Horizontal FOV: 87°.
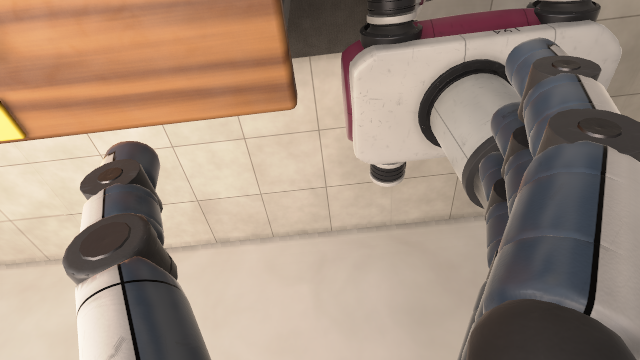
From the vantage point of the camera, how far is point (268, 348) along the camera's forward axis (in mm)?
1303

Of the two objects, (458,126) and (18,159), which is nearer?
(458,126)

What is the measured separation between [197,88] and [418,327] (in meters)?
1.24

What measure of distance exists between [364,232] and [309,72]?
33.80 inches

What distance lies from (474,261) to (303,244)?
2.597 ft

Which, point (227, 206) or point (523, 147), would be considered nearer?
point (523, 147)

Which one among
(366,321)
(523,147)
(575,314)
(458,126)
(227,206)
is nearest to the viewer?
(575,314)

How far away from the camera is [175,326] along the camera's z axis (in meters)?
0.07

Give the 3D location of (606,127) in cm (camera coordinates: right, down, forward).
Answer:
(5.7, -1.0, 6.7)

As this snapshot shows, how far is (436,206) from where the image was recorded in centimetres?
164.7

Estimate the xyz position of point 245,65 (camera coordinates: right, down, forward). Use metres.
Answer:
(-0.086, -0.132, 0.390)

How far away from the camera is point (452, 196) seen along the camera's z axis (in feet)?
5.28

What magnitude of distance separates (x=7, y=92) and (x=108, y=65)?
133mm

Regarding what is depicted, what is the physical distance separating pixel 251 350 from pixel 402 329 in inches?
23.20

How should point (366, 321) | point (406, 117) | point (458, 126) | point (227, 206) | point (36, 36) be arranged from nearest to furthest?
1. point (36, 36)
2. point (458, 126)
3. point (406, 117)
4. point (366, 321)
5. point (227, 206)

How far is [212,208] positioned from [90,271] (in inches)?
62.44

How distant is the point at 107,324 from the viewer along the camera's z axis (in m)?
0.07

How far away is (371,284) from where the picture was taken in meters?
1.47

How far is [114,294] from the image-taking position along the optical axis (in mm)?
74

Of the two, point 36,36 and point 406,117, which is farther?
point 406,117

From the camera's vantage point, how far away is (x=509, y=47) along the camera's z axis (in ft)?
2.01

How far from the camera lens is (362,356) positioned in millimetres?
1243

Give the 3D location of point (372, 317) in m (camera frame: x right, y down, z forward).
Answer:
(0.211, 0.552, 1.354)
